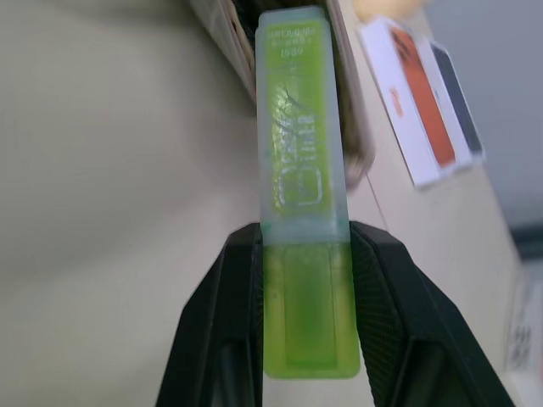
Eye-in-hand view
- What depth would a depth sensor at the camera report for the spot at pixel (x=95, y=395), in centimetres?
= 10.5
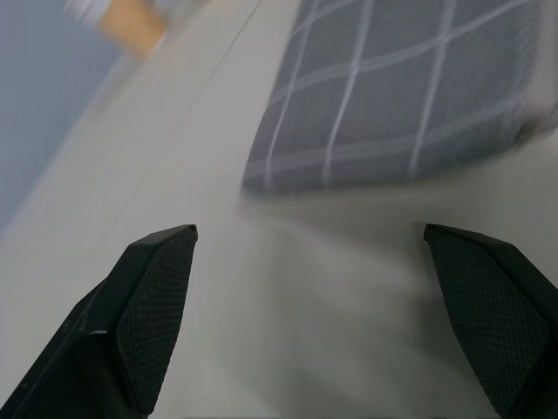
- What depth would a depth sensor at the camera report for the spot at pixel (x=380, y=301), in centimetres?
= 10.0
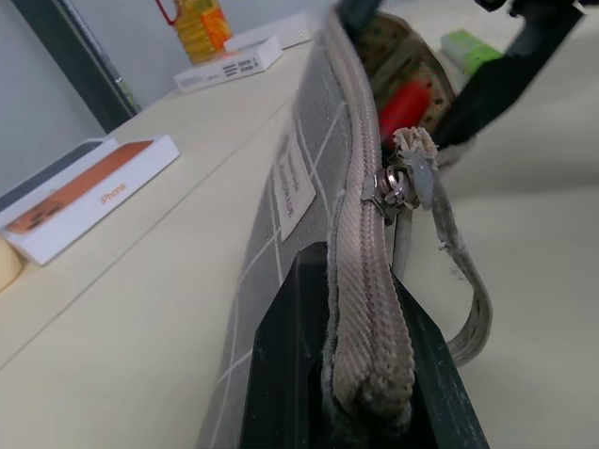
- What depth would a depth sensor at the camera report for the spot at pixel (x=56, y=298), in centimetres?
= 26.1
